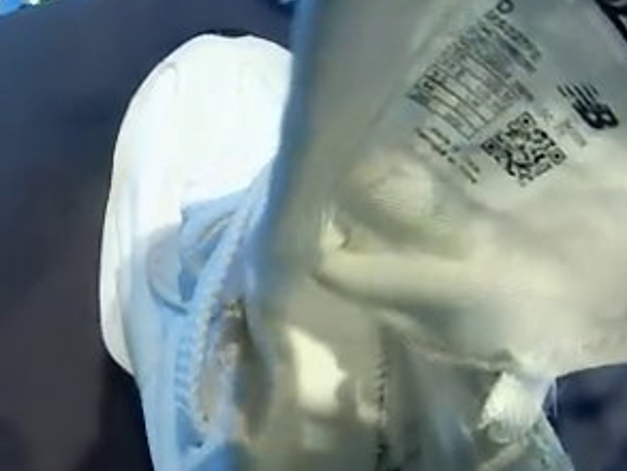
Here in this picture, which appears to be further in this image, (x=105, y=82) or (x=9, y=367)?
(x=105, y=82)

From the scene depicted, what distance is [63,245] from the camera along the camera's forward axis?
0.167 m

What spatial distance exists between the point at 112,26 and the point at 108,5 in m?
0.020

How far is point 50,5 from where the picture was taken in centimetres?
21.2

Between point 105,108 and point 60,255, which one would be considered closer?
point 60,255

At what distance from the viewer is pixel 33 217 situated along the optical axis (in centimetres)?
16.9

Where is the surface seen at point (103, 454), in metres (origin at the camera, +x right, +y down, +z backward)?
(-0.078, 0.082, -0.143)

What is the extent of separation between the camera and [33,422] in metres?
0.141

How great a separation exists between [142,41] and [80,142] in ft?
0.216

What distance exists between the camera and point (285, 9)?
22.8 cm

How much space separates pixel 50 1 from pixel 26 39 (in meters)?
0.034

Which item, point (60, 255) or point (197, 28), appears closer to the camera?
point (60, 255)

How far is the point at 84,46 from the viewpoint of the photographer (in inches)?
8.01

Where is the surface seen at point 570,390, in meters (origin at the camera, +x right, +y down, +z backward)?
(0.130, 0.063, -0.187)

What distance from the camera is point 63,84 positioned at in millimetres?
194

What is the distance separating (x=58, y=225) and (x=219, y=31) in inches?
5.02

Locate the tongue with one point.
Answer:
(580,101)

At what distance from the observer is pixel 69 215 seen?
6.77 inches
